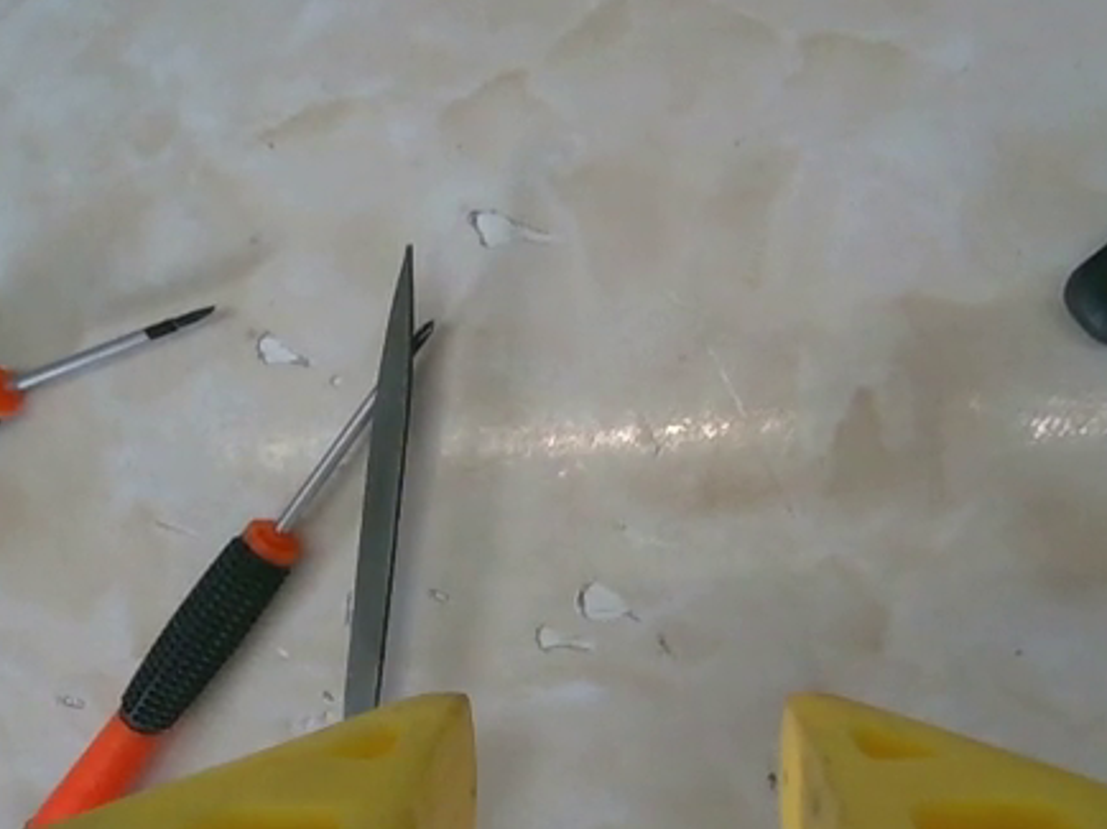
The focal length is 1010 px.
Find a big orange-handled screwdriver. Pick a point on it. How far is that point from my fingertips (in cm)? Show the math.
Where the fingertips would meet: at (627, 744), depth ≈ 9.3 cm
Big orange-handled screwdriver: at (225, 603), depth ≈ 18.6 cm
Forward = object depth - fingertip depth = 18.6 - 9.3 = 9.3 cm
Right of the fingertips ≈ -7.4 cm
Down from the fingertips ≈ 0.9 cm
Total distance = sqrt(forward^2 + right^2 + down^2) = sqrt(9.3^2 + (-7.4)^2 + 0.9^2) = 11.9 cm
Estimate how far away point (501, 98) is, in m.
0.19
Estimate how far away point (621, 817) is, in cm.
17.8
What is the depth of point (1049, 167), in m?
0.17
